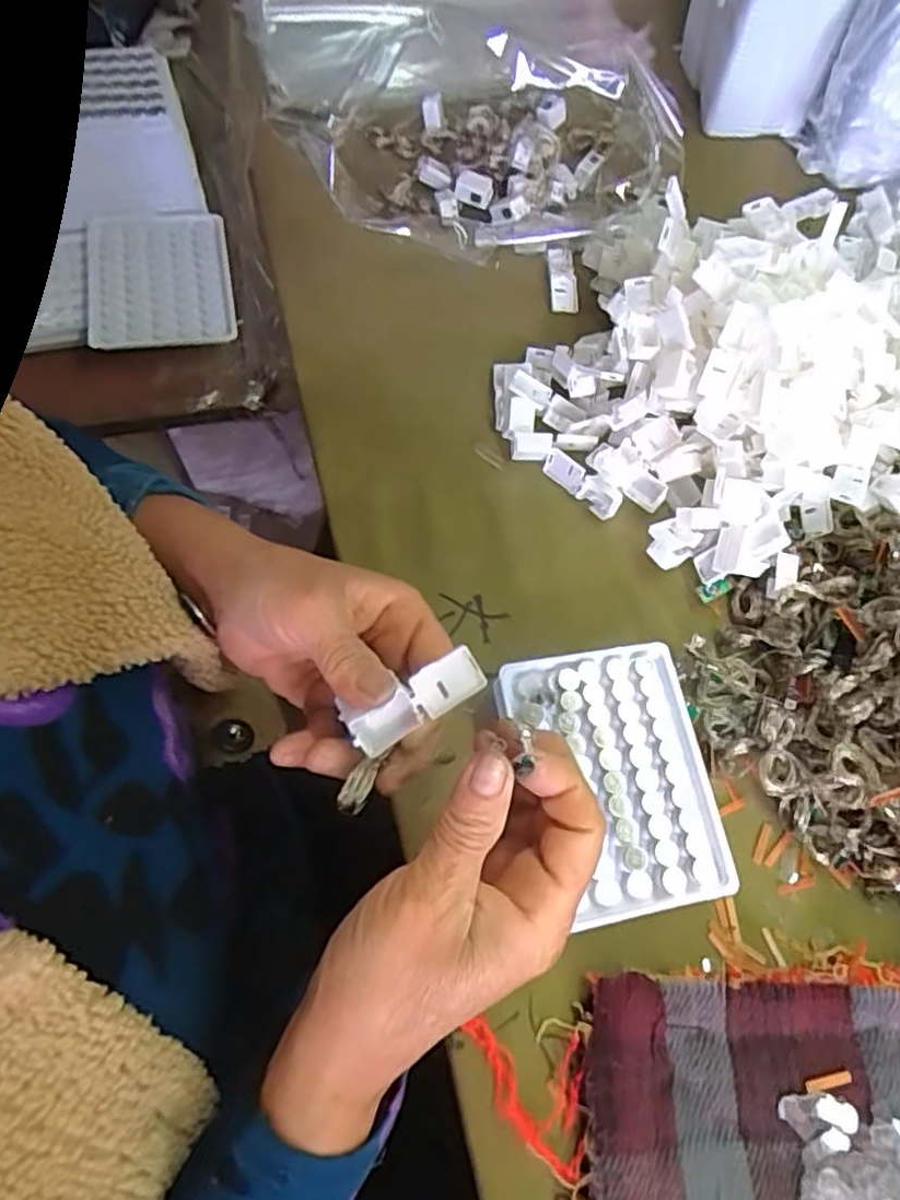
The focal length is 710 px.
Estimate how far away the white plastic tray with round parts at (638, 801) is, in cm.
36.3
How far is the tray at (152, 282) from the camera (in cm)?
51.3
